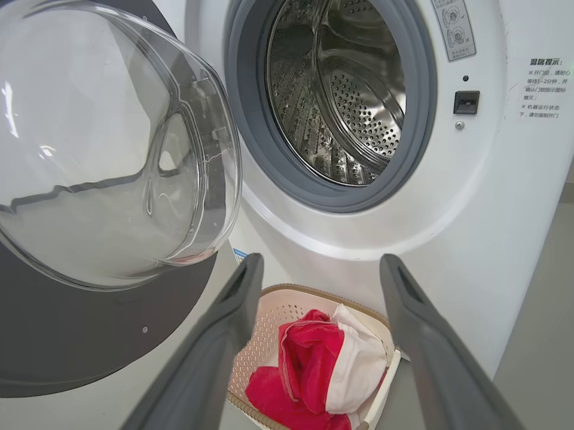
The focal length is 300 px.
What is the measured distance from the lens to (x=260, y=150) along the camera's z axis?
55.0cm

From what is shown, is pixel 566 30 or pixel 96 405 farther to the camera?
pixel 96 405

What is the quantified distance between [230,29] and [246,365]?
0.585 metres

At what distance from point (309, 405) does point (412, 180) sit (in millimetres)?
375

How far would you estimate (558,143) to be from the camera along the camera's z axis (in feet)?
0.798

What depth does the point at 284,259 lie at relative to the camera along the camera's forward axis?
62.4cm

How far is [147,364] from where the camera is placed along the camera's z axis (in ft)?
2.212

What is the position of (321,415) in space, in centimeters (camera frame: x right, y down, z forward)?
(5.5, 32.7, 44.9)

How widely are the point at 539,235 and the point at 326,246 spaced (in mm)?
320

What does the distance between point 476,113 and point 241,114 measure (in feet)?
1.195

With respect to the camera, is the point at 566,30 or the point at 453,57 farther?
the point at 453,57

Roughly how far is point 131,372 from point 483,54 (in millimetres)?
833

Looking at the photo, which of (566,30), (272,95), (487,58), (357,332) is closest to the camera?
(566,30)

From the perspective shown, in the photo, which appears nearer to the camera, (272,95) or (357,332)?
(357,332)

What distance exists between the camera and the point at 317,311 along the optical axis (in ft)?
1.575

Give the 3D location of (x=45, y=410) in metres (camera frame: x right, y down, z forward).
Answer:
(-0.520, 0.419, 0.616)

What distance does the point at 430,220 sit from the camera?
0.374 metres

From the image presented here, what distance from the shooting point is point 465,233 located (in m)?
0.336

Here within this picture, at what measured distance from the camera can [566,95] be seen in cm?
22.7

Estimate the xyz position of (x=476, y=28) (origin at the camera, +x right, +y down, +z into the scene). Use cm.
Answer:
(17.3, -17.1, 26.4)

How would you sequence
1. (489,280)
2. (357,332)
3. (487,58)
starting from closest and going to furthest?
(487,58) < (489,280) < (357,332)

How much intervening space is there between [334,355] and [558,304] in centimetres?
55.5

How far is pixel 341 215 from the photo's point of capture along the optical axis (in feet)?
1.602
